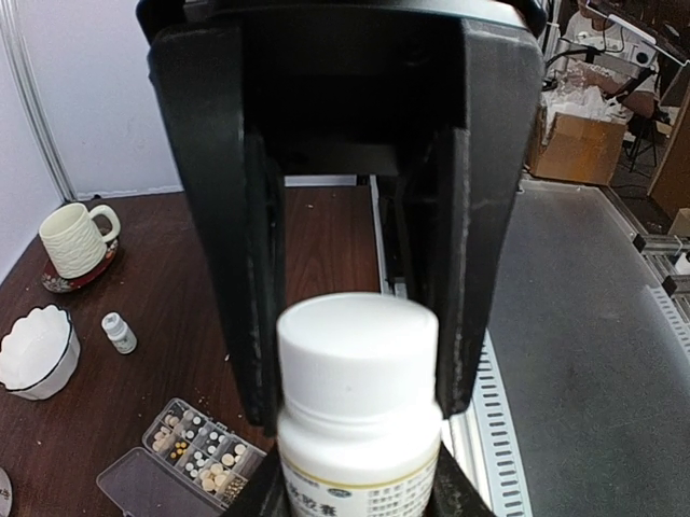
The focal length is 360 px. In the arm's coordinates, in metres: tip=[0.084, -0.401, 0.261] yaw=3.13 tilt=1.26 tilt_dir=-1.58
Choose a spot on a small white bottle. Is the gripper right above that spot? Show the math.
Small white bottle: at (360, 417)
Where the gripper would land: (358, 457)
Offset right in the picture: about 0.000 m
Offset up in the picture: about -0.009 m, ignoring height (the point only appears above the landing spot because of the viewpoint)
Picture right, in the arm's axes = (cos(yaw), sin(yaw)) = (cos(3.13), sin(3.13)) = (-1.000, 0.012)
Picture up, in the arm's axes = (-sin(yaw), cos(yaw)) = (-0.012, -1.000)
Move = offset right * picture right + offset up * picture up = 0.000 * (-1.000, 0.012) + (-0.009) * (-0.012, -1.000) = (0.000, 0.009) m
New position = tip + move = (0.084, -0.401) + (0.000, 0.009) = (0.084, -0.392) m
Length of the move = sqrt(0.000^2 + 0.009^2) = 0.009 m
Lined up (within 0.02 m)? 0.009 < 0.02, so yes
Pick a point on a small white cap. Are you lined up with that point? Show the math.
Small white cap: at (358, 350)
Where the gripper would land: (358, 457)
Offset right in the picture: about 0.000 m
Offset up in the picture: about -0.002 m
Picture right, in the arm's axes = (cos(yaw), sin(yaw)) = (cos(3.13), sin(3.13)) = (-1.000, 0.012)
Picture up, in the arm's axes = (-sin(yaw), cos(yaw)) = (-0.012, -1.000)
Move = offset right * picture right + offset up * picture up = 0.000 * (-1.000, 0.012) + (-0.002) * (-0.012, -1.000) = (0.000, 0.002) m
New position = tip + move = (0.084, -0.401) + (0.000, 0.002) = (0.084, -0.399) m
Length of the move = sqrt(0.000^2 + 0.002^2) = 0.002 m
Lined up (within 0.02 m)? 0.002 < 0.02, so yes
